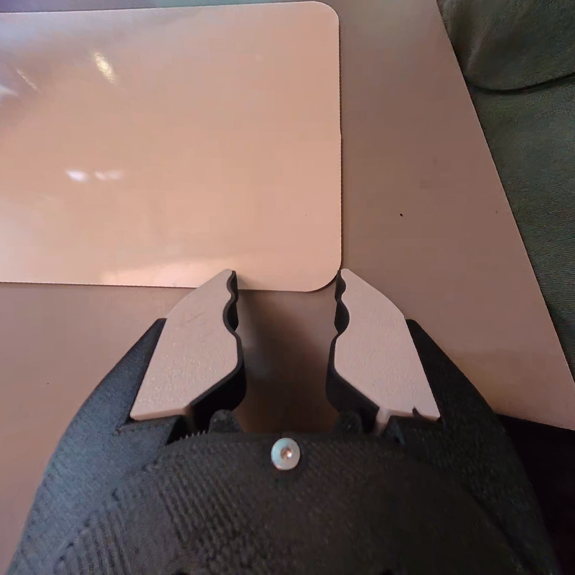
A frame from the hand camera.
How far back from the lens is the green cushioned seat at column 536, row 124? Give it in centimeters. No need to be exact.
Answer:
Around 14 cm.
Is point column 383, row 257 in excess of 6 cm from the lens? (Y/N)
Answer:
Y.
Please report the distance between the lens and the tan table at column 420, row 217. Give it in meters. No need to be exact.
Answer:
Around 0.15 m.
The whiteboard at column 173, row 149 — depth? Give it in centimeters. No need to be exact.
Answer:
Around 17 cm.
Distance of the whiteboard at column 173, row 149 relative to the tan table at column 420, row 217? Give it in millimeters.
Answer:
Around 172 mm.
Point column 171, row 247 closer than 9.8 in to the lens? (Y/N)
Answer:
Y.
